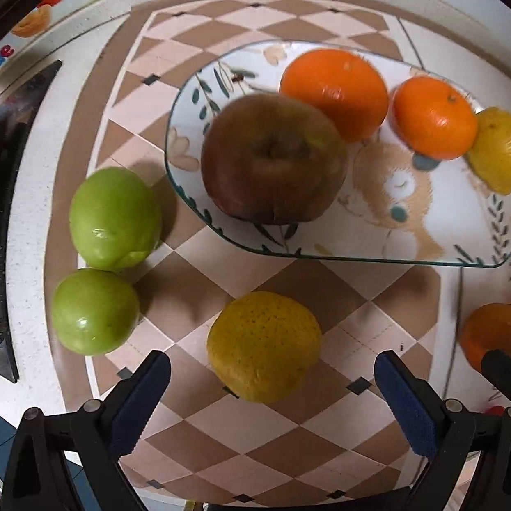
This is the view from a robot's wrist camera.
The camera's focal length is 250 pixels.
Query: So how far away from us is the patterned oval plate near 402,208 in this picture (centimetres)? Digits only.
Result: 14.2
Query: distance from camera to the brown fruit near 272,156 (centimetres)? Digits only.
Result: 8.4
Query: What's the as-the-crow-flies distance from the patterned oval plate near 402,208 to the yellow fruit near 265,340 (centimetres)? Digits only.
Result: 11.9
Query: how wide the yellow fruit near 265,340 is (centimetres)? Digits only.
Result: 4.7
